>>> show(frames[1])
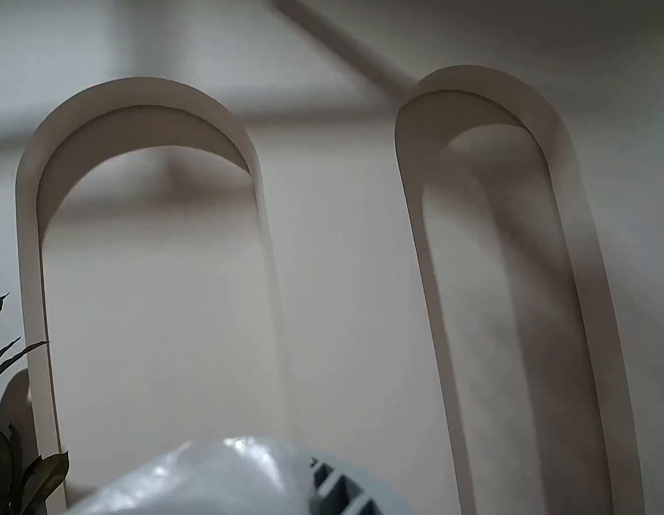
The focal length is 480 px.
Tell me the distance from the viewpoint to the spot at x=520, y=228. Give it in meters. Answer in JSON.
{"result_m": 2.01}
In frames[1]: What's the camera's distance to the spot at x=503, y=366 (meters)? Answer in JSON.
{"result_m": 1.84}
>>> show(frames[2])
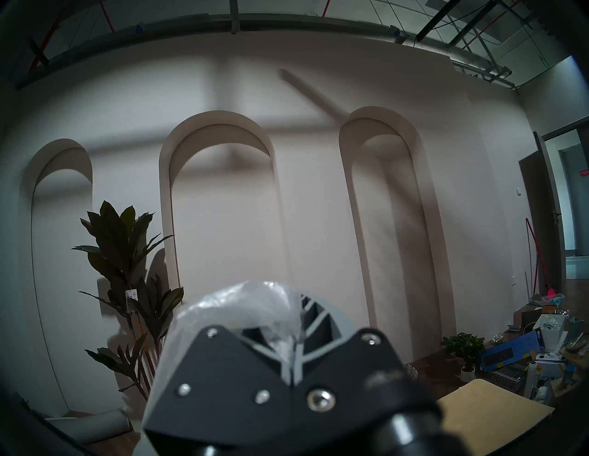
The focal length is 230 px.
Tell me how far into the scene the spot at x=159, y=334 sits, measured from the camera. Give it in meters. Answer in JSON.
{"result_m": 1.26}
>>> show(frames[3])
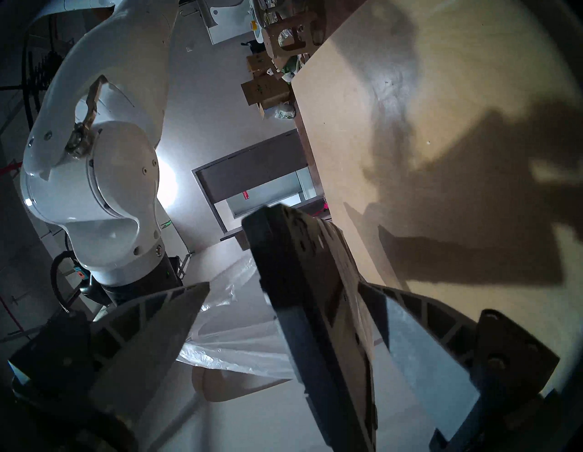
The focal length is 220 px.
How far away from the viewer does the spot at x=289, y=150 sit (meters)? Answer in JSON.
{"result_m": 4.14}
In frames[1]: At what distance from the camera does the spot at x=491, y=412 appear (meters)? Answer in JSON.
{"result_m": 1.78}
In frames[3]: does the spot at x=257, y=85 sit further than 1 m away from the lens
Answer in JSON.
{"result": true}
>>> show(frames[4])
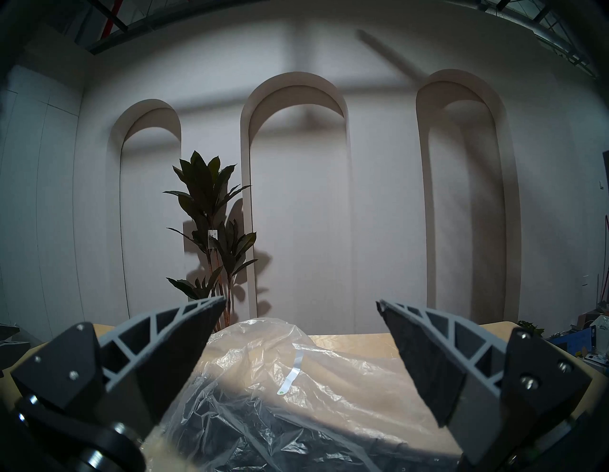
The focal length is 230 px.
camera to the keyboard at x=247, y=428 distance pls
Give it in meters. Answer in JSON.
{"result_m": 0.22}
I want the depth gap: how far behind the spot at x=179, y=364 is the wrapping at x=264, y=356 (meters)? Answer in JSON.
{"result_m": 0.24}
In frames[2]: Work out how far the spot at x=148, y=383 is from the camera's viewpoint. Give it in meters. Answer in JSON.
{"result_m": 1.15}
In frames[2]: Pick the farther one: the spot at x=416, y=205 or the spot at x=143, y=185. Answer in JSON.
{"result": "spot at x=416, y=205"}
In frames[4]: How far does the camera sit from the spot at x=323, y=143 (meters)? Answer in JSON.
{"result_m": 1.79}
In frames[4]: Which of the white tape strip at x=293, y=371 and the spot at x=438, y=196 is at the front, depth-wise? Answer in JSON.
{"result": "white tape strip at x=293, y=371"}
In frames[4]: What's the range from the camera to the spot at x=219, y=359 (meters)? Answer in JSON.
{"result_m": 0.29}
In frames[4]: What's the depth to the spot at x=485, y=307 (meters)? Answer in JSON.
{"result_m": 1.69}
